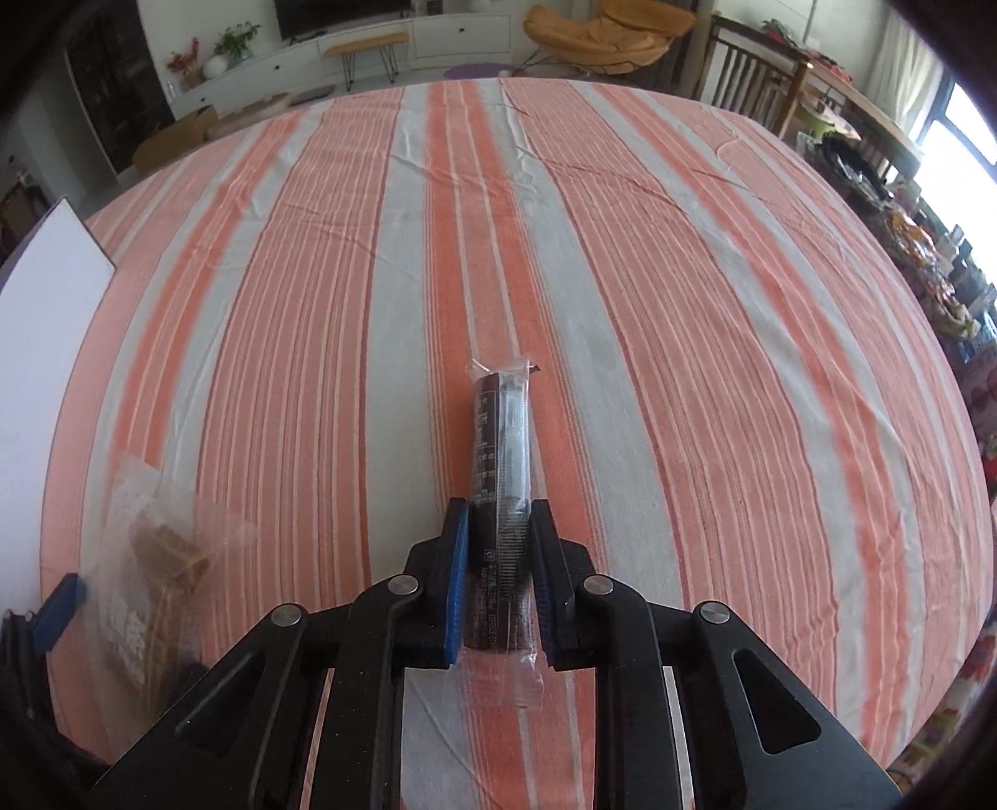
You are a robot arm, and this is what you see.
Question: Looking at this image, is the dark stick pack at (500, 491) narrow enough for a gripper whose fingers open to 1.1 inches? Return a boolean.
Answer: True

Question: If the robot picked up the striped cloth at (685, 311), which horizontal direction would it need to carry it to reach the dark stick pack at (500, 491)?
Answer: left

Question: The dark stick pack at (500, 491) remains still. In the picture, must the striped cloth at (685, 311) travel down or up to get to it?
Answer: down

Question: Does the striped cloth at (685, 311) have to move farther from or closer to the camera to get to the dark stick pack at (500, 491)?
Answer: closer

